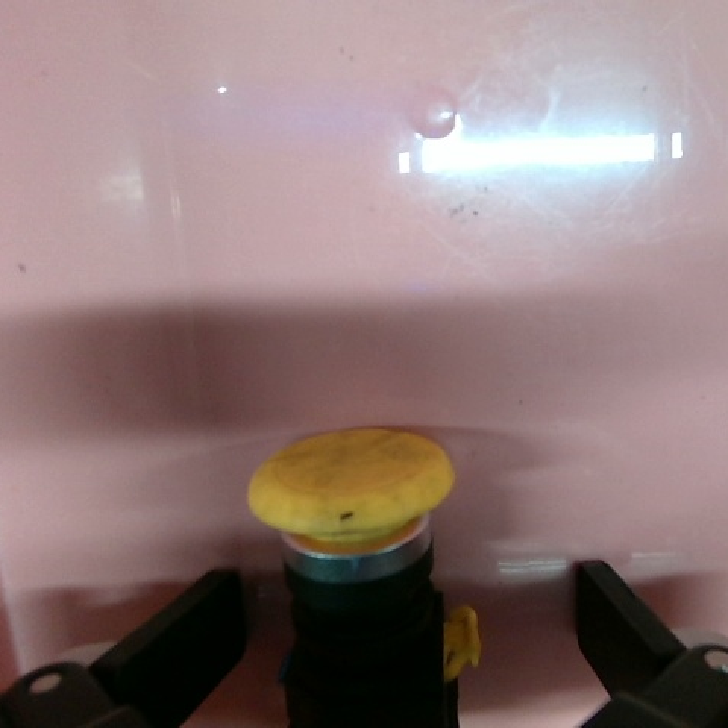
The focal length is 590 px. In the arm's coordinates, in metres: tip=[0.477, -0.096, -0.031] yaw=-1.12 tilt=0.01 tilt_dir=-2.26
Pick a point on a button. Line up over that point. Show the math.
Button: at (357, 571)
Going straight down, the gripper lands at: (415, 580)
Gap right in the picture ≈ -0.008 m
Gap up in the picture ≈ 0.027 m
Picture right, in the arm's axes = (cos(yaw), sin(yaw)) = (cos(-1.12), sin(-1.12)) = (0.436, -0.900)
Picture up, in the arm's axes = (-sin(yaw), cos(yaw)) = (0.900, 0.436)
Move = gap right * picture right + gap up * picture up = -0.008 * (0.436, -0.900) + 0.027 * (0.900, 0.436) = (0.021, 0.019) m
Target = tip + move = (0.477, -0.096) + (0.021, 0.019) = (0.498, -0.077) m
Length of the move = sqrt(0.021^2 + 0.019^2) = 0.028 m
Lined up to begin with (within 0.02 m)? 0.028 >= 0.02, so no
